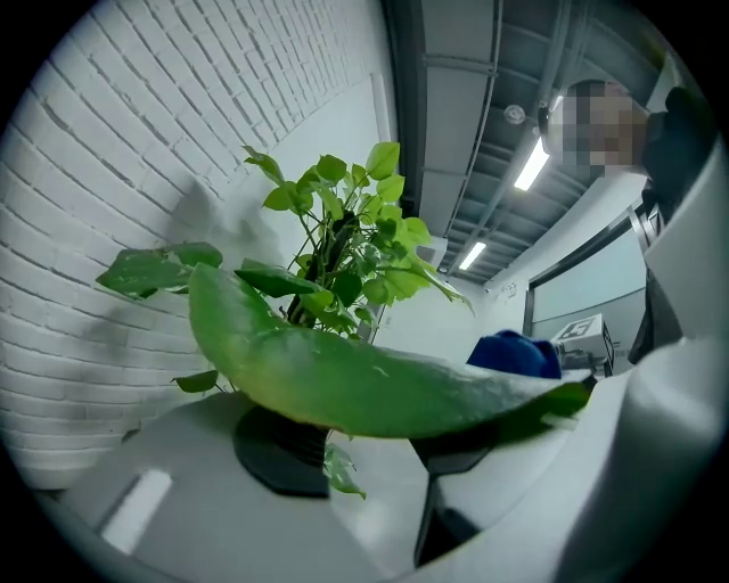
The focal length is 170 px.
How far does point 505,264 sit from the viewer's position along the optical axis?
3422mm

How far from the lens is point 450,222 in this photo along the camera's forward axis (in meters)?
2.600

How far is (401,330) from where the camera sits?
13.989ft

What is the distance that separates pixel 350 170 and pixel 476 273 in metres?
4.716

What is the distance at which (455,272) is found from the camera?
4.532 meters

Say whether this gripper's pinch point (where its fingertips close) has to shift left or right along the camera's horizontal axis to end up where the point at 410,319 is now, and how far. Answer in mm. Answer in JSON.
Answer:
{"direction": "right", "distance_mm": 1226}

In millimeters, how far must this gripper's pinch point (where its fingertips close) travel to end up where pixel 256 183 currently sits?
699

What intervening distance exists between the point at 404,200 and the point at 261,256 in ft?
9.918

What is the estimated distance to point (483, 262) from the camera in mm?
3746

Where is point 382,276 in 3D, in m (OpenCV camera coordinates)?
(0.071, -0.047, 0.643)

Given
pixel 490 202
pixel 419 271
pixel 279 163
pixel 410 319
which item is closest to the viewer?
pixel 419 271

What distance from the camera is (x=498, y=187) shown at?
1852 mm

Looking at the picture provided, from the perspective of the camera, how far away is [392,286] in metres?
0.637

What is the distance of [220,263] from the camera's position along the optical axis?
10.58 inches

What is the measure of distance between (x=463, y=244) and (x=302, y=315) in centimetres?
403.6

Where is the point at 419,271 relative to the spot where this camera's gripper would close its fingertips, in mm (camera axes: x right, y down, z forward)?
(116, -91, 254)

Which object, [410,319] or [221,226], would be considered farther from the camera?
[410,319]

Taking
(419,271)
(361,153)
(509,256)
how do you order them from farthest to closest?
1. (509,256)
2. (361,153)
3. (419,271)

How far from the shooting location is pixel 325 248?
19.59 inches

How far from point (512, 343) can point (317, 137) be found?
1.024 m

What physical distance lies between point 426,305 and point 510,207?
9.795ft

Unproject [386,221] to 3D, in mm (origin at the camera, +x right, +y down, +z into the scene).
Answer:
(64, -184, 449)

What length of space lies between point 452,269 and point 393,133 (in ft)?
12.123

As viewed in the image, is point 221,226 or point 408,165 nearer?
point 221,226

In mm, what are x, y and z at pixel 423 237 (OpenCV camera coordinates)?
(232, -199, 629)

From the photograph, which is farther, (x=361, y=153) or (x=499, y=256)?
(x=499, y=256)
